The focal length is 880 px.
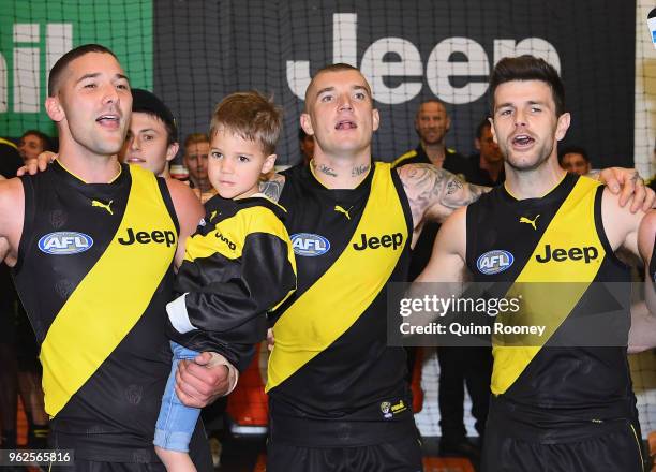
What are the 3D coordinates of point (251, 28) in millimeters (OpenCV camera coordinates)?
(-682, -1846, 7848)

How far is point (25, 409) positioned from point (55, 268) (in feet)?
12.6

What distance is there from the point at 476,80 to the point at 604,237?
4.42 m

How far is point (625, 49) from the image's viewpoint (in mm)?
7691

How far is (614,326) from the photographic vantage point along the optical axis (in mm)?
3588

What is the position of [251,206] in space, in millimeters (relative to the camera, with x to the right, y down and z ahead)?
(-290, -112, 3340)

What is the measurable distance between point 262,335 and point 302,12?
16.4ft

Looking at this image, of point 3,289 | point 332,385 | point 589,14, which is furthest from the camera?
point 589,14

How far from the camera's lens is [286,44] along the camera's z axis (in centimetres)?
782

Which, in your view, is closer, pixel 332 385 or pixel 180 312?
pixel 180 312

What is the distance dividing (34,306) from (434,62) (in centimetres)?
519

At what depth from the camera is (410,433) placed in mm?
3854

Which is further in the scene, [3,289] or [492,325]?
[3,289]

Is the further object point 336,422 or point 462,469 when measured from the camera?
point 462,469

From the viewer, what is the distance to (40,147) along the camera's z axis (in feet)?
23.4

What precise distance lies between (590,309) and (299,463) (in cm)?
138

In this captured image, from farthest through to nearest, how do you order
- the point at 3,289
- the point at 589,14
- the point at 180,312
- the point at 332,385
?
the point at 589,14
the point at 3,289
the point at 332,385
the point at 180,312

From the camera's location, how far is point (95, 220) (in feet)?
11.2

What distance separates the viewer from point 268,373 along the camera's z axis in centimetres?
399

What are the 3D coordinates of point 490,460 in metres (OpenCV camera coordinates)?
(0.68, 0.93, 3.67)

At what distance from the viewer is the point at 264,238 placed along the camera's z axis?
3250 mm

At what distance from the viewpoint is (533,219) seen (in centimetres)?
372

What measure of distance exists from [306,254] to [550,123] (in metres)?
1.19
